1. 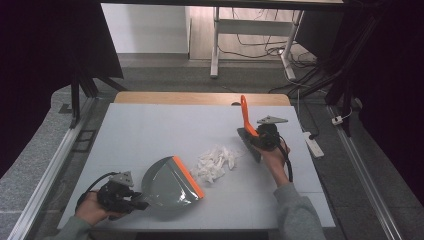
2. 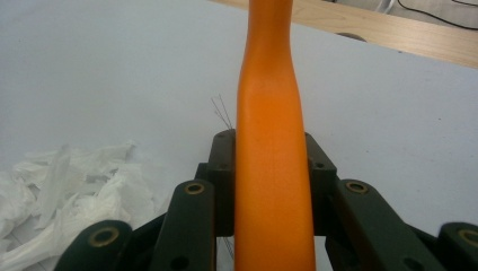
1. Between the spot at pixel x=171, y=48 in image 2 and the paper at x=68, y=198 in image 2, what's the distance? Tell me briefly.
roughly 174 millimetres
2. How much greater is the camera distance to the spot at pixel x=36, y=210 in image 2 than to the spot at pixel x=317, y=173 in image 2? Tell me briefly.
80 millimetres farther.
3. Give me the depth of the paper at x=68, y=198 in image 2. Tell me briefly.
Approximately 153 millimetres.
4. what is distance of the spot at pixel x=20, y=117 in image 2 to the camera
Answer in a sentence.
The depth is 216 millimetres.
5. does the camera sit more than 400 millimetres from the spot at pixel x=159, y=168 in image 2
no
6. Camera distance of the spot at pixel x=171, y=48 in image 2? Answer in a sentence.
It's 260 millimetres away.
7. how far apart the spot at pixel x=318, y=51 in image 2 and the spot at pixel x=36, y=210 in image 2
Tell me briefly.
About 262 millimetres apart.
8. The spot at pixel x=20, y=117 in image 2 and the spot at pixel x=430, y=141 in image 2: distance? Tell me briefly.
Best guess: 338 millimetres.
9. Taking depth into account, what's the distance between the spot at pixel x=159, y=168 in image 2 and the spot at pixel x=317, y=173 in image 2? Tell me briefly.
Just about 129 millimetres.
